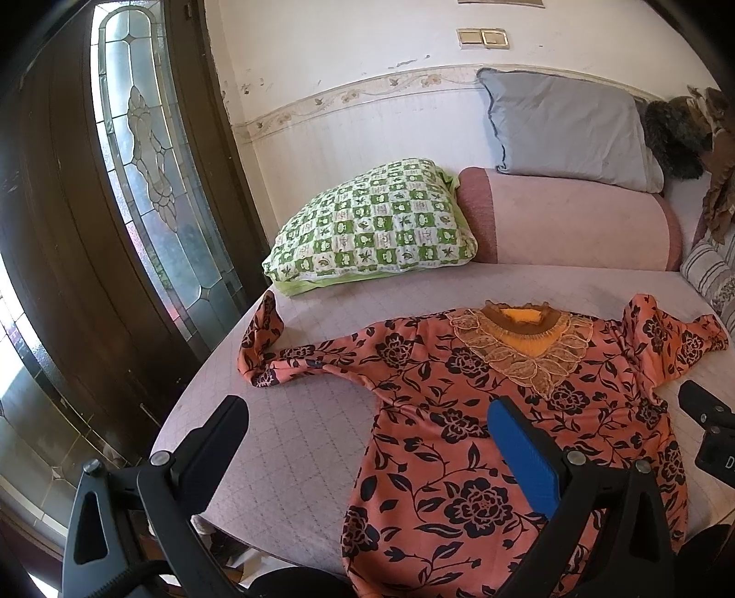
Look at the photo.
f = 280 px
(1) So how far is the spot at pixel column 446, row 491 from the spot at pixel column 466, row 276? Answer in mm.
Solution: about 525 mm
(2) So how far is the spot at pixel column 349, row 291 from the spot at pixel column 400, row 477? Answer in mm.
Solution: about 487 mm
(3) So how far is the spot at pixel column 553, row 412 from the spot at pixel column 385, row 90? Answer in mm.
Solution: about 987 mm
